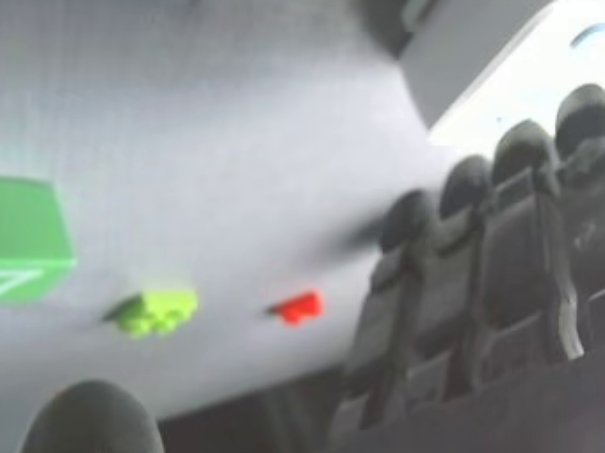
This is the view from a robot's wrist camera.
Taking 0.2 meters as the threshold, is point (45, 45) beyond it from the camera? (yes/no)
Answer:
no
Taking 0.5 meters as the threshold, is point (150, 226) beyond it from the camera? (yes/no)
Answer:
no
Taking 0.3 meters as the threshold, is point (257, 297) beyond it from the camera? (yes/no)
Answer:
yes
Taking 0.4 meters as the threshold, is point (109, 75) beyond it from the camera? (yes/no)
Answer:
no
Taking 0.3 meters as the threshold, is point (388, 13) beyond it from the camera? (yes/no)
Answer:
no
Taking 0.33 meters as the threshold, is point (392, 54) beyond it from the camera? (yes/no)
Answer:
no
